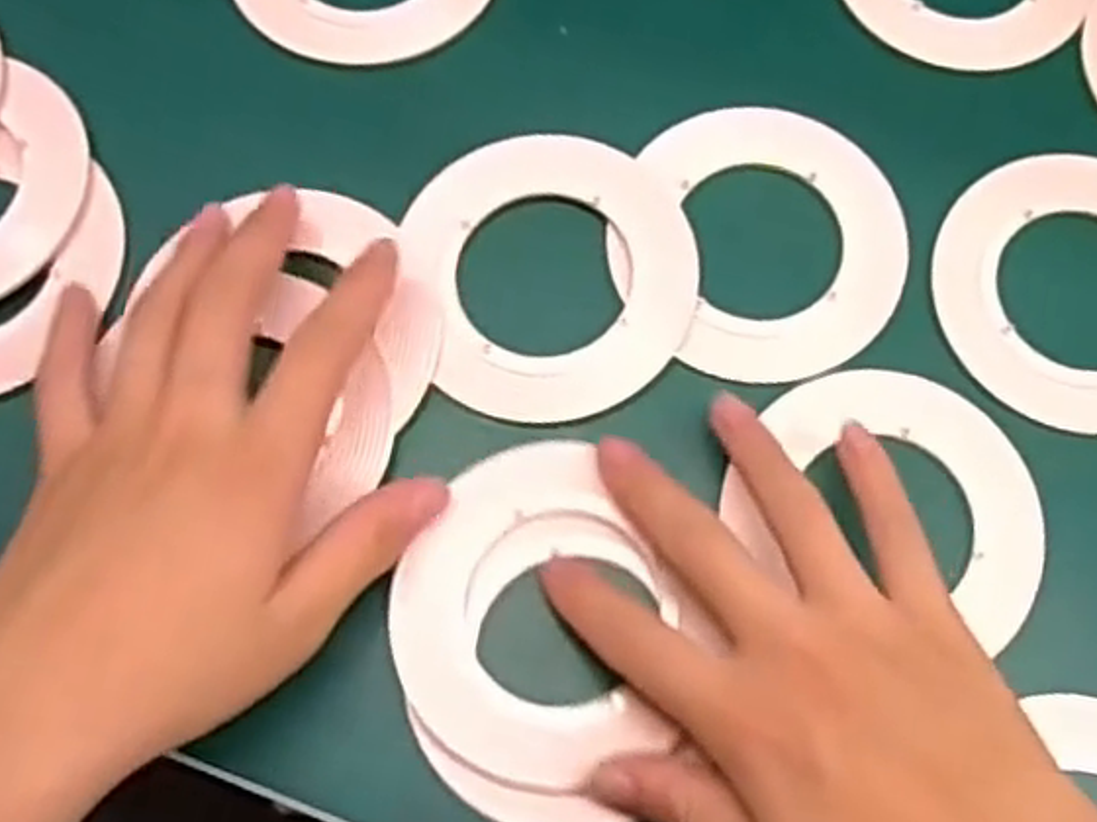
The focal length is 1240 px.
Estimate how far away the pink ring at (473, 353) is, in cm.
42.1
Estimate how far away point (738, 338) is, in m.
0.43
